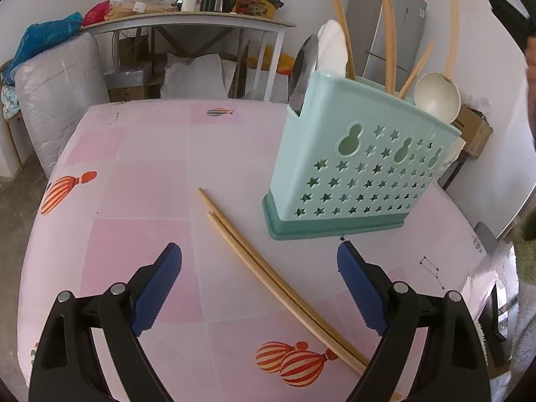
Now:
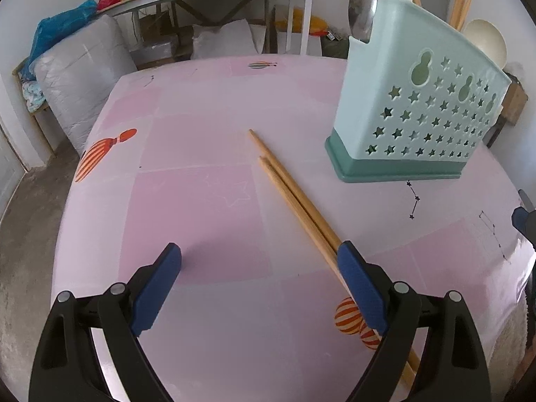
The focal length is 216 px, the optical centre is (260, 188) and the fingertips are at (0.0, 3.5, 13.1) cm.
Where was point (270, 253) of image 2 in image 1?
[202, 301]
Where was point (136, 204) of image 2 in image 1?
[93, 247]
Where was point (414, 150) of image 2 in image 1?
[346, 209]
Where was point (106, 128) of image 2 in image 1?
[71, 164]
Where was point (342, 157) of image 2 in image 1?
[274, 217]
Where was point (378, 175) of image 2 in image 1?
[310, 233]
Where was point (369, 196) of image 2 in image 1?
[298, 252]
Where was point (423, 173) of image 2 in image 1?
[359, 227]
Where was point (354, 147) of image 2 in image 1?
[282, 210]
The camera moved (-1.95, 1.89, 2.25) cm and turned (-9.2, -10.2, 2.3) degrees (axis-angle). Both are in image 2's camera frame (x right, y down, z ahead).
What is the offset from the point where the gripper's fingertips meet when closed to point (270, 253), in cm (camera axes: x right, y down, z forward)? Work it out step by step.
Match in image 1: (202, 301)
Lens distortion: too large to triangulate
Depth by eye ~ 12.7 cm
Right of the camera = (x - centre x) * depth / focal length = (270 - 260) * 12.7 / 216 = 0.6 cm
Down from the camera = (y - centre y) * depth / focal length = (253 - 188) * 12.7 / 216 = 3.8 cm
Offset = (right, down, depth) - fingertips = (0.6, 3.8, 12.7) - (0.0, 3.5, 13.1) = (0.6, 0.3, -0.4) cm
If I closed now, would that point be between the fingertips? yes
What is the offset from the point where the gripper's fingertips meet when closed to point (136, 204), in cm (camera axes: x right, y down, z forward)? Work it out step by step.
Match in image 1: (93, 247)
Lens distortion: too large to triangulate
Depth by eye ~ 14.6 cm
Right of the camera ~ -9.5 cm
Down from the camera ~ 1.3 cm
Offset = (right, down, depth) - fingertips = (-9.5, 1.3, 14.6) - (0.0, 3.5, 13.1) = (-9.5, -2.2, 1.5) cm
If I closed now, would that point be between the fingertips? no
